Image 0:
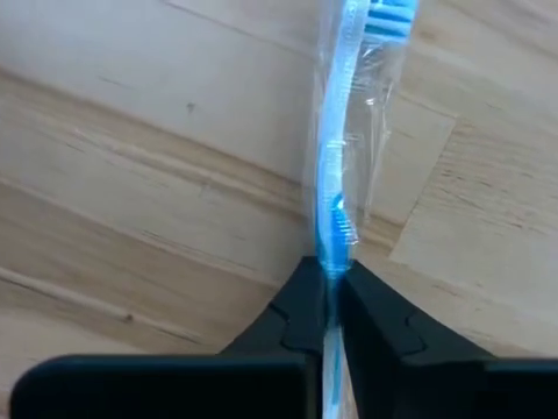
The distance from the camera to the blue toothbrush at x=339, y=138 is 9.4 cm.
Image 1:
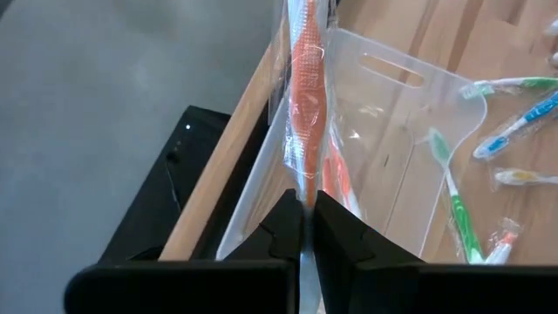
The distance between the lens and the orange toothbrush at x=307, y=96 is 9.5 cm.
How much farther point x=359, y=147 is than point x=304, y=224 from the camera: 18.3 cm.
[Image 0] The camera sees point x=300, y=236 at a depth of 10.5 cm.
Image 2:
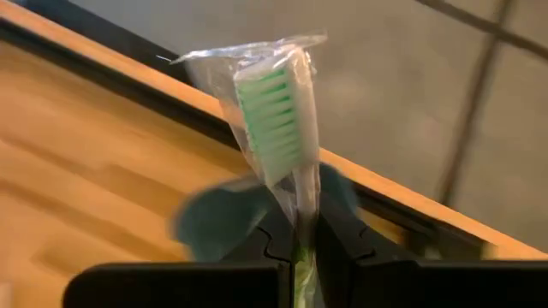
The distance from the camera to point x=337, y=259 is 6.7 cm.
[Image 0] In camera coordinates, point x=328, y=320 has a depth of 9.3 cm.
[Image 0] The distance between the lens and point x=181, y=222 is 10.4 cm.
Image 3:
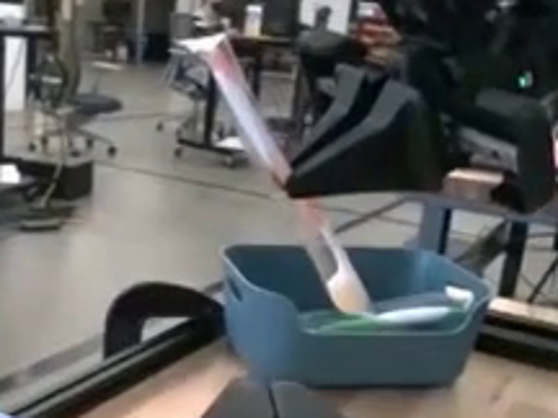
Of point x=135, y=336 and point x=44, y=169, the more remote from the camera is point x=44, y=169.
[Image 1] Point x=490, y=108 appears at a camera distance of 28.4 cm.
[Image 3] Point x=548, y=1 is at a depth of 46.0 cm.
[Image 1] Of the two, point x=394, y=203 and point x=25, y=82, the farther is point x=25, y=82.
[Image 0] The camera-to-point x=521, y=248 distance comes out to 10.5 cm.
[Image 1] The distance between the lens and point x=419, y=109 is 28.2 cm.
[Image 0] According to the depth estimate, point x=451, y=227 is 10.3 cm from the camera.
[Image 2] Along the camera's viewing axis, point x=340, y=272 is 6.6 cm out.
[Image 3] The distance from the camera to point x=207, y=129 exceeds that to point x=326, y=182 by 561.2 cm.
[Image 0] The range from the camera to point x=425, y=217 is 10.3 cm.
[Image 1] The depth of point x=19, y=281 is 103.2 cm.
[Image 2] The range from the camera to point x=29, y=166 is 28.0 cm.
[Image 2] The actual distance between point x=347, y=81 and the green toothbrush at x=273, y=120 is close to 131.6 cm.
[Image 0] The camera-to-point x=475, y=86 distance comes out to 9.2 cm.
